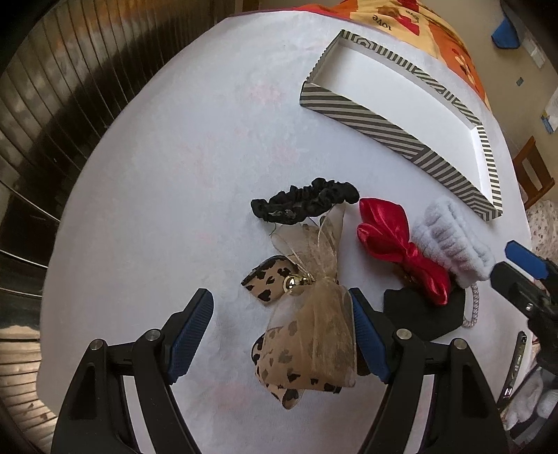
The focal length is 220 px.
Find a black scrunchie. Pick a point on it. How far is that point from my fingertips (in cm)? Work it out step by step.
Where the fingertips would meet: pixel (278, 290), depth ≈ 13.1 cm
Black scrunchie: pixel (307, 201), depth ≈ 14.2 cm
Ahead = object depth - fingertip depth = 14.2 - 13.1 = 1.1 cm
Right of the fingertips ≈ 1.9 cm
Down from the fingertips ≈ -5.7 cm
Total distance = sqrt(ahead^2 + right^2 + down^2) = sqrt(1.1^2 + 1.9^2 + (-5.7)^2) = 6.1 cm
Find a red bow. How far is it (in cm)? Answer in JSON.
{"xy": [398, 244], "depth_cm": 13.3}
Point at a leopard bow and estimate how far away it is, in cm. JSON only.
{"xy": [300, 335], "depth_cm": 8.4}
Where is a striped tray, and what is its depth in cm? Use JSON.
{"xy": [352, 114], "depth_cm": 18.9}
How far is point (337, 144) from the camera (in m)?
0.20
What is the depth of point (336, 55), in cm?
24.5
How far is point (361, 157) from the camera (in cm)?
19.5
